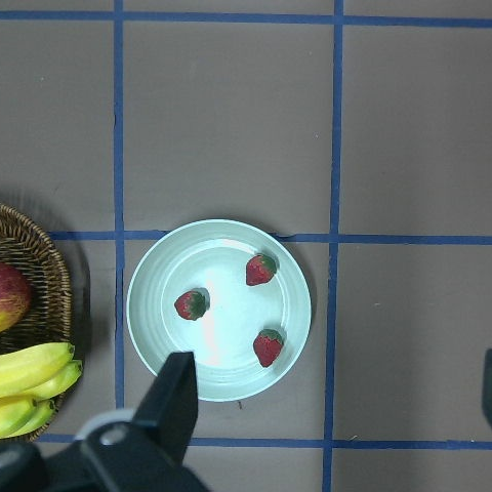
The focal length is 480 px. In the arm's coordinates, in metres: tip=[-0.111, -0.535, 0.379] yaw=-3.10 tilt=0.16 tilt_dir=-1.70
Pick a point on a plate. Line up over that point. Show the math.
Plate: pixel (206, 253)
Where the gripper would land: (313, 264)
Gap right in the picture ≈ -0.119 m
Gap up in the picture ≈ 0.014 m
Picture right, in the arm's axes = (cos(yaw), sin(yaw)) = (cos(-3.10), sin(-3.10)) = (-0.999, -0.042)
Picture up, in the arm's axes = (-sin(yaw), cos(yaw)) = (0.042, -0.999)
Move = gap right · picture right + gap up · picture up = -0.119 · (-0.999, -0.042) + 0.014 · (0.042, -0.999) = (0.119, -0.009) m
Target = tip + move = (-0.111, -0.535) + (0.119, -0.009) = (0.008, -0.544) m
Distance to move = √(0.119² + (-0.009)²) = 0.119 m
Lined up to begin with (within 0.02 m)? 0.119 ≥ 0.02, so no
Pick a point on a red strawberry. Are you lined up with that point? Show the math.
Red strawberry: pixel (268, 343)
Where the gripper would land: (313, 264)
Gap right in the picture ≈ -0.050 m
Gap up in the picture ≈ -0.082 m
Picture right, in the arm's axes = (cos(yaw), sin(yaw)) = (cos(-3.10), sin(-3.10)) = (-0.999, -0.042)
Picture up, in the arm's axes = (-sin(yaw), cos(yaw)) = (0.042, -0.999)
Move = gap right · picture right + gap up · picture up = -0.050 · (-0.999, -0.042) + (-0.082) · (0.042, -0.999) = (0.047, 0.084) m
Target = tip + move = (-0.111, -0.535) + (0.047, 0.084) = (-0.064, -0.451) m
Distance to move = √(0.047² + 0.084²) = 0.096 m
Lined up (within 0.02 m)? 0.096 ≥ 0.02, so no
